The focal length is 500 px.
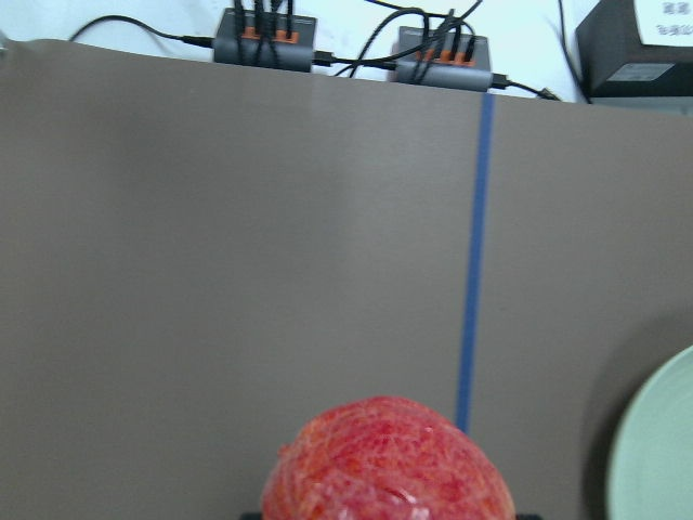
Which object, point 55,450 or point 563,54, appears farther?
point 563,54

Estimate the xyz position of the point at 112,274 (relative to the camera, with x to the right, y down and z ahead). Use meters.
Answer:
(-0.169, 0.012, 0.359)

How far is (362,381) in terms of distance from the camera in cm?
35.7

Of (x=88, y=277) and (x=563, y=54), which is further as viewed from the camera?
(x=563, y=54)

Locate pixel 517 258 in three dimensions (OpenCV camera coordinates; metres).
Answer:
(0.130, 0.000, 0.381)

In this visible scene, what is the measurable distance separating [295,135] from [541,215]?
0.660 ft

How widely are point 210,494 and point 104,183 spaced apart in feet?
0.77

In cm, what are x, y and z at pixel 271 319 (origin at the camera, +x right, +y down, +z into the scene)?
(-5.5, 4.4, 36.1)

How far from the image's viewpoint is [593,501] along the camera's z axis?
35.3 cm

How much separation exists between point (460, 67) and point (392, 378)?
11.90 inches

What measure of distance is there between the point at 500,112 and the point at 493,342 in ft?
0.60

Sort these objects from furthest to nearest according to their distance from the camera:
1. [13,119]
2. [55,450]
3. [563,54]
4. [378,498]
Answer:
[563,54] → [13,119] → [55,450] → [378,498]

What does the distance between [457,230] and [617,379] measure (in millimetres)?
161

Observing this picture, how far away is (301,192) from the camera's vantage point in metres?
0.38

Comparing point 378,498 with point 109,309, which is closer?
point 378,498

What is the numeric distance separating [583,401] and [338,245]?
0.21 m

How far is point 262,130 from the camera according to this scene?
15.18 inches

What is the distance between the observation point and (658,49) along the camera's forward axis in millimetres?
474

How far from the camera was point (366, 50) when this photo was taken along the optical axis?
51.8 centimetres

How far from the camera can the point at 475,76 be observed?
475mm

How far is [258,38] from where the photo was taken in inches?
18.03

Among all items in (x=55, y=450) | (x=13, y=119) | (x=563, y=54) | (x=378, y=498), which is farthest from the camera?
(x=563, y=54)

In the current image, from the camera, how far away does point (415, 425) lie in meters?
0.18
